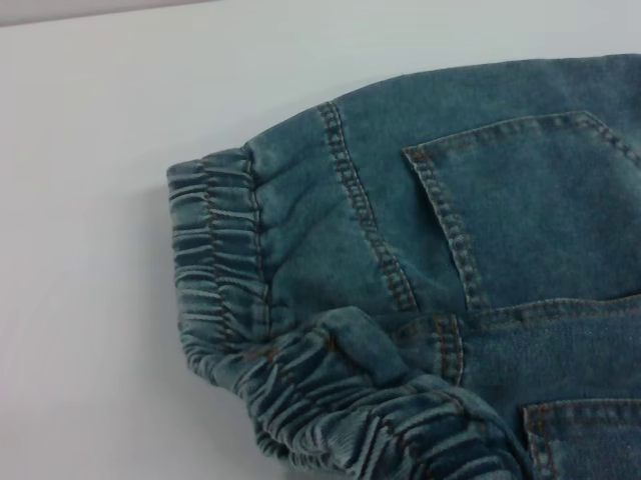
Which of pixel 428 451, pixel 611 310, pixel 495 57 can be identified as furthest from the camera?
pixel 495 57

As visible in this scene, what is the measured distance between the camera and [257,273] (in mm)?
296

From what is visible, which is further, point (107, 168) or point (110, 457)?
point (107, 168)

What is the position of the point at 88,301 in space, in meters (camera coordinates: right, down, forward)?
(-0.107, 0.028, 0.292)

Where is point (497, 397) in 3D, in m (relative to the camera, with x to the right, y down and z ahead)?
(0.079, 0.067, 0.265)

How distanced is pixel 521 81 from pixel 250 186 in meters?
0.173

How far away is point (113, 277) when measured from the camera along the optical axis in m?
0.299

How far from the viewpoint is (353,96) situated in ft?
1.106

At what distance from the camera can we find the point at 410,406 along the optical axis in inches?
9.26

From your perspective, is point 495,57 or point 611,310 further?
point 495,57

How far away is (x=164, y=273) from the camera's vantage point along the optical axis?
30.1 centimetres

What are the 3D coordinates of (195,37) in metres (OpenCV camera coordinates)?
(-0.073, -0.127, 0.378)

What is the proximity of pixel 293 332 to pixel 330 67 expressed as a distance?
177 mm

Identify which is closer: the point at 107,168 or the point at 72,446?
the point at 72,446

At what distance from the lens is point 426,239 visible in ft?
1.024

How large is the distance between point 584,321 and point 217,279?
0.171 meters

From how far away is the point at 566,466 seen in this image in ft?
0.845

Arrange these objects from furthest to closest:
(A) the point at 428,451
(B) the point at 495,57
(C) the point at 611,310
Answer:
1. (B) the point at 495,57
2. (C) the point at 611,310
3. (A) the point at 428,451

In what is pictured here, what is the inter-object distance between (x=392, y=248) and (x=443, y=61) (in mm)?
140

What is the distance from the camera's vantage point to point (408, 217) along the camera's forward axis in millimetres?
318

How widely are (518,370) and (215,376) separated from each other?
131 millimetres

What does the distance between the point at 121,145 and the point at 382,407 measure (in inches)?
8.01

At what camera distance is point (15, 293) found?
0.293m
